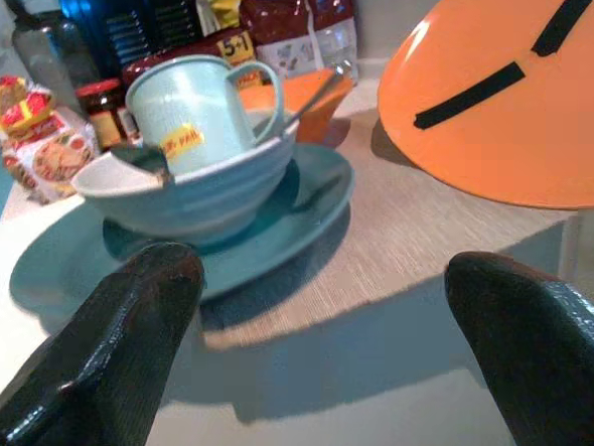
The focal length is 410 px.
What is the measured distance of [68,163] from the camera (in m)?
0.51

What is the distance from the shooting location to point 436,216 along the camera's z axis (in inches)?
10.22

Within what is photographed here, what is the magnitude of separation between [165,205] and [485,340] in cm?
17.4

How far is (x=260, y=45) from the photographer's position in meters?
0.60

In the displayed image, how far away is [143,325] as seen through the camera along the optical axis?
2.78 inches

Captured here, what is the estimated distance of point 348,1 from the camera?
62.3cm

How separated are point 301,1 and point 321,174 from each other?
0.41 m

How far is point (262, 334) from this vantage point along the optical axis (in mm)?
210

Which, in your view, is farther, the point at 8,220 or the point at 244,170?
the point at 8,220

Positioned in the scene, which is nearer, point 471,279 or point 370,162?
point 471,279

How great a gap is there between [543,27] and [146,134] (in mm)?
288

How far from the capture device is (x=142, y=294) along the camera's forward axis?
0.07 meters

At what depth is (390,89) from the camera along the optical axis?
34.9 centimetres

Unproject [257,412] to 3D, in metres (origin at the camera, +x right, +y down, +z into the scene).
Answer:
(-0.020, 0.094, 0.204)

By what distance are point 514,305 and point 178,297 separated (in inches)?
2.61

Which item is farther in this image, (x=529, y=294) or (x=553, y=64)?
(x=553, y=64)

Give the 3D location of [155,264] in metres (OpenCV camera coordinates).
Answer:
(-0.028, 0.008, 0.082)
